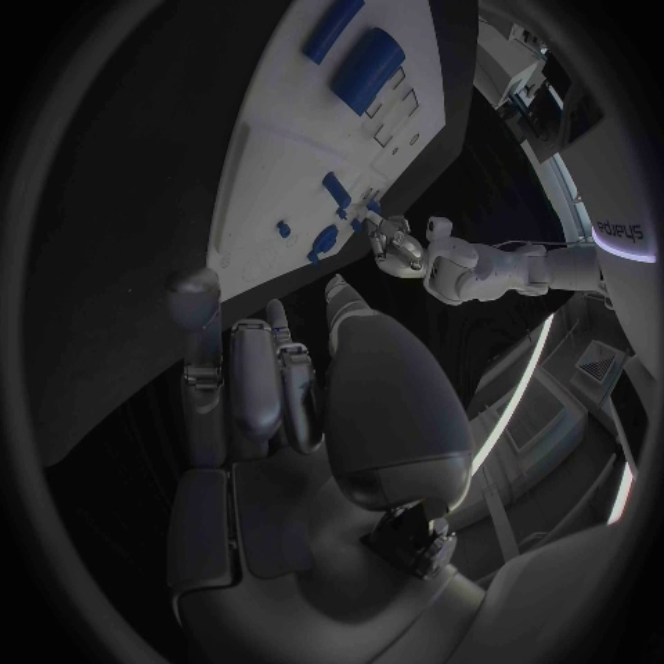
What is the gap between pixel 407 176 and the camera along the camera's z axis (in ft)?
1.263

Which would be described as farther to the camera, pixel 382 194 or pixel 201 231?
pixel 382 194

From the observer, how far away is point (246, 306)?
363 mm

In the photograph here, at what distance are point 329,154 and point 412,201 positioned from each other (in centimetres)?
63.1

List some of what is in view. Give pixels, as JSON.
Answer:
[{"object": "bare table", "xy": [111, 249]}]

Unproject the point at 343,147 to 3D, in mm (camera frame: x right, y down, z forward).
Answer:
(19, -175, 178)

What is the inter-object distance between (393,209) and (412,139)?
330mm

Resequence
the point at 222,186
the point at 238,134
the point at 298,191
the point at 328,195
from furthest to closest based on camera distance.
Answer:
the point at 328,195 → the point at 298,191 → the point at 222,186 → the point at 238,134

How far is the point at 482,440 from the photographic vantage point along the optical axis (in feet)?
5.017

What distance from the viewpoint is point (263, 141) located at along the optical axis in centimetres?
10.5

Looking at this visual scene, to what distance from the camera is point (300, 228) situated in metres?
0.256

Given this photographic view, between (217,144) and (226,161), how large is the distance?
0.015 m

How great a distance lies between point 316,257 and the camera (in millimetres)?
372

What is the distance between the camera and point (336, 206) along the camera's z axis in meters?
0.287

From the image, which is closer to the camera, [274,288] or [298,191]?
[298,191]

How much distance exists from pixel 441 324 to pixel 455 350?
150mm

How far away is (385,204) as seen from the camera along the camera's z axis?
0.450 m

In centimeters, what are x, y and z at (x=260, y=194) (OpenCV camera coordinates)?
(-6.1, -10.1, 14.6)
